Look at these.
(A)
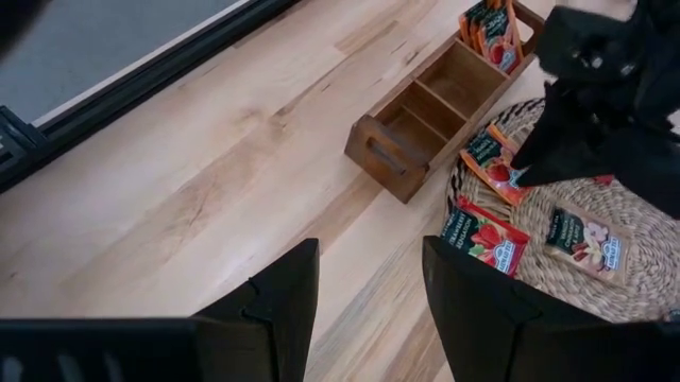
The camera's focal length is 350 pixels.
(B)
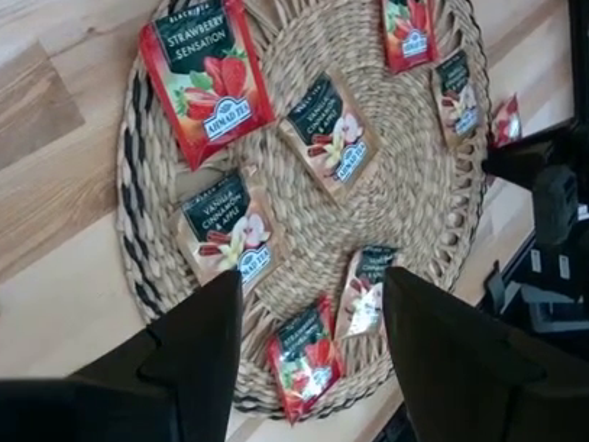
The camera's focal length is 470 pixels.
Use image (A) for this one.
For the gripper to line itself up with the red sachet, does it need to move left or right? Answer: right
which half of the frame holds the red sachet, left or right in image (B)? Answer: left
